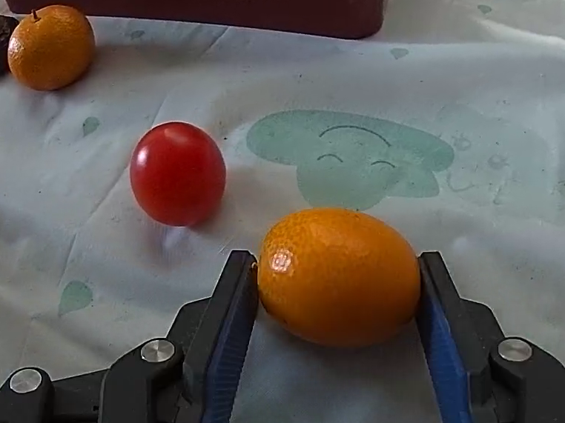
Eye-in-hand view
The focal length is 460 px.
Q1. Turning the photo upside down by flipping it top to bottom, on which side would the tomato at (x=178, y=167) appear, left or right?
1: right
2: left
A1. 2: left

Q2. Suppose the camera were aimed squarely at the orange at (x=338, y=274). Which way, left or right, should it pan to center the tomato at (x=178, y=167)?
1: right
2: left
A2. 2: left

